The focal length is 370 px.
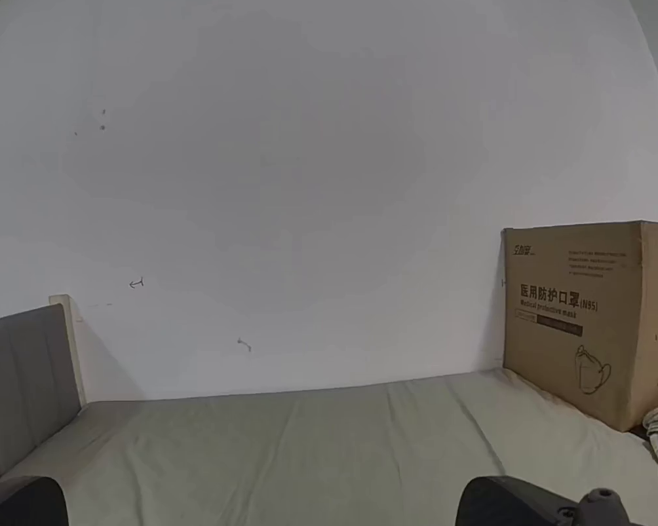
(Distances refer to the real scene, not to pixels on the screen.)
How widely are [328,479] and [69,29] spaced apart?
165.3cm

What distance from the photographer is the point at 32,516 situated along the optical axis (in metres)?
0.05

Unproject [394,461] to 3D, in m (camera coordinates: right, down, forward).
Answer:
(0.148, 0.398, 0.687)

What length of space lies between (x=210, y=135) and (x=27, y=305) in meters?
0.86

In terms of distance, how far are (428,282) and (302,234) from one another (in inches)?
17.37

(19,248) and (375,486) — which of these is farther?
(19,248)

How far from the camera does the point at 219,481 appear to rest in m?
0.61

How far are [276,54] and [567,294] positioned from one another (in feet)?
3.76

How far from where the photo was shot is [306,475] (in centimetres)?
64.2

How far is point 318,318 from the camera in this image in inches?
45.53

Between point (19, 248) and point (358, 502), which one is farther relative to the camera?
point (19, 248)

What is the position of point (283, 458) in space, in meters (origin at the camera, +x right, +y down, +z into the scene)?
(-0.086, 0.413, 0.713)

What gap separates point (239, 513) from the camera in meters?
0.52

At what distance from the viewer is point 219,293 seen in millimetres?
1105

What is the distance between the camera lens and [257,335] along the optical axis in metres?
1.12

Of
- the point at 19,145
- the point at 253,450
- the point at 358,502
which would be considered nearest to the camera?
the point at 358,502

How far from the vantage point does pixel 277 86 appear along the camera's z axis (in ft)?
3.69

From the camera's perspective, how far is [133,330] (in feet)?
3.47

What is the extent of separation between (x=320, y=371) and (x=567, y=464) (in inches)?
30.53

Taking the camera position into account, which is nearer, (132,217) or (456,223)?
(132,217)

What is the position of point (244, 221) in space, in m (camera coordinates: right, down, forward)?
(-0.253, -0.131, 1.115)

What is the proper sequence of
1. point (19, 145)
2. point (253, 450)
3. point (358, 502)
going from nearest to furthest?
point (358, 502) < point (253, 450) < point (19, 145)

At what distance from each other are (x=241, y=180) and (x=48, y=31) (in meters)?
1.01
